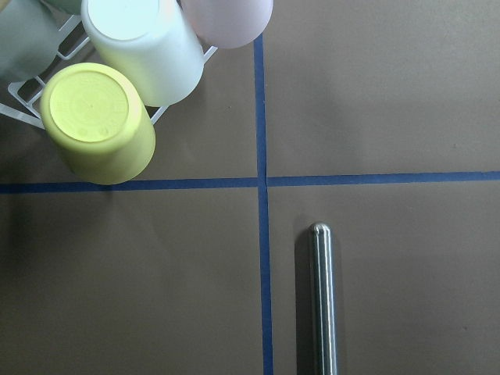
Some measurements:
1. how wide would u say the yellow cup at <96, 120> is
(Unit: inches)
2 in
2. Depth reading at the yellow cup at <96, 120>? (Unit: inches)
9 in
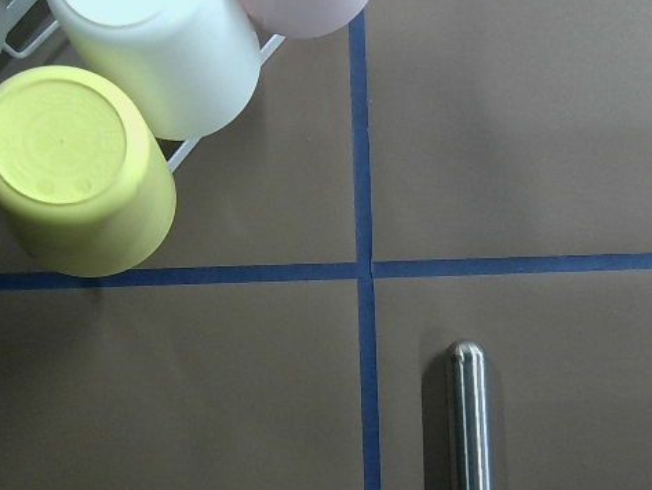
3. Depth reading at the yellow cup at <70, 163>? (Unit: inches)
9 in
